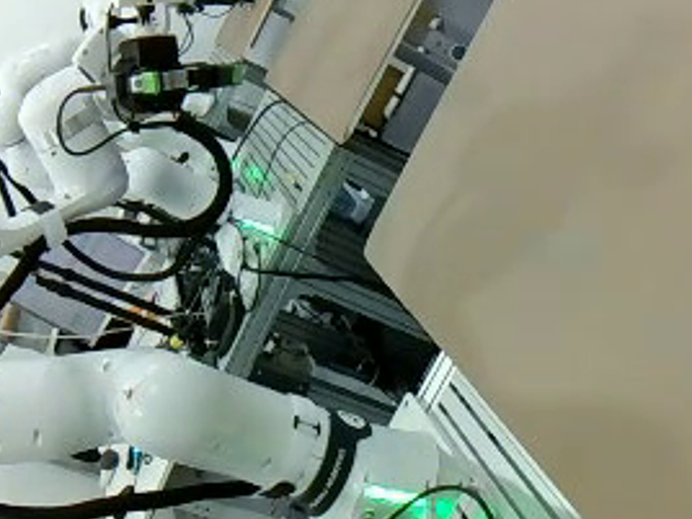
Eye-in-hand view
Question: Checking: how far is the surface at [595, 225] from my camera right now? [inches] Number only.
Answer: 29.9

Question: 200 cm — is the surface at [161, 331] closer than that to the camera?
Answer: No.

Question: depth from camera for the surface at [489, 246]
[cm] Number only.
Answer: 90.7

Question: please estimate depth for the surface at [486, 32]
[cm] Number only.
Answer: 114.5

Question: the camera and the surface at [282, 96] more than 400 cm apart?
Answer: No.

